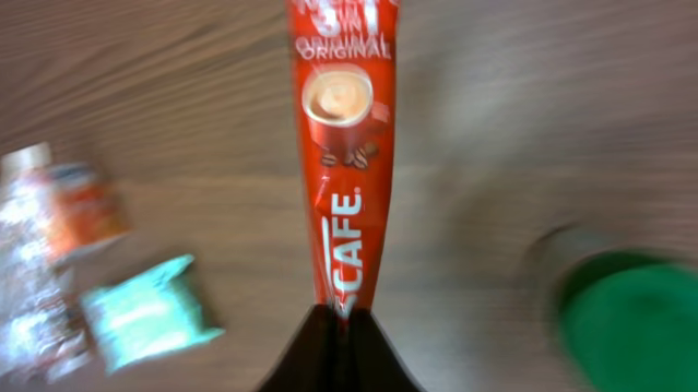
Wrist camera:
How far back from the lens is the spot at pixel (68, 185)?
about 30 centimetres
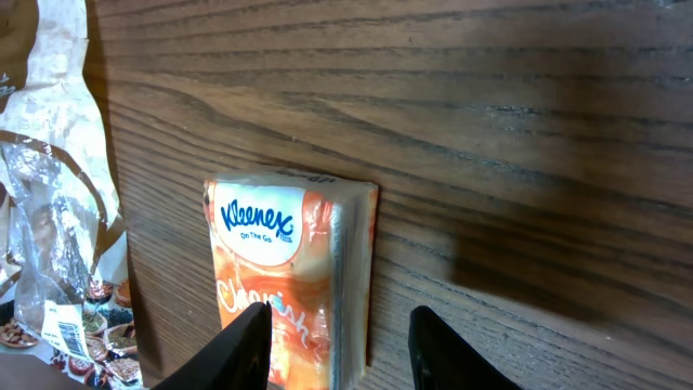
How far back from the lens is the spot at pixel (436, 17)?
about 9 centimetres
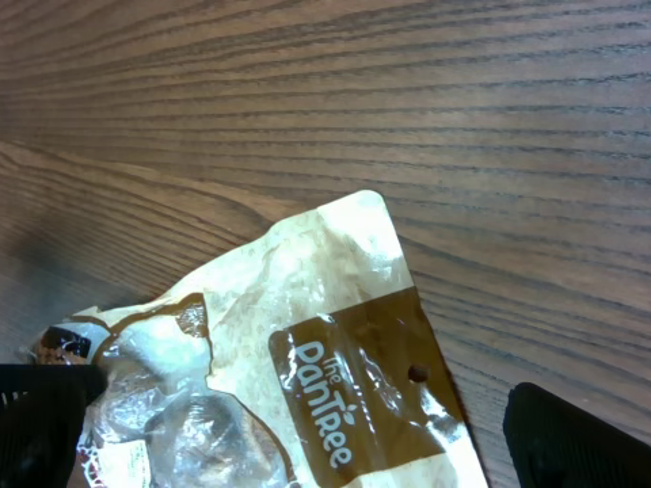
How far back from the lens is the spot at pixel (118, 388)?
about 23 centimetres
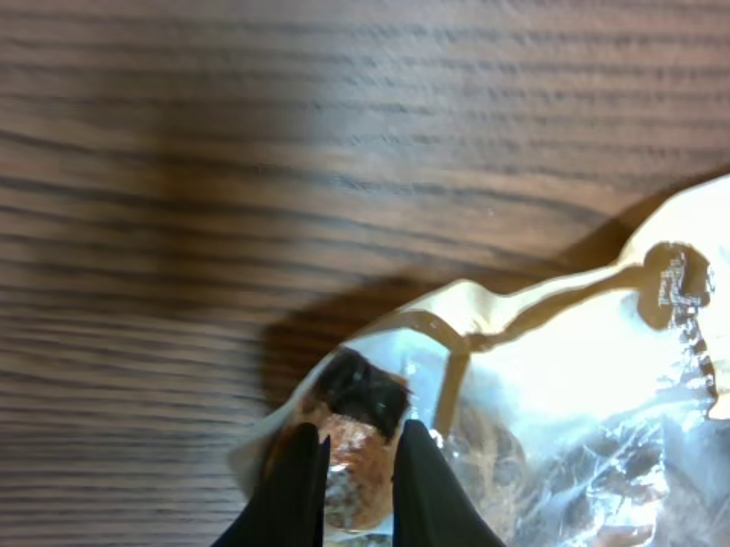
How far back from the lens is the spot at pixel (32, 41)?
about 10 centimetres
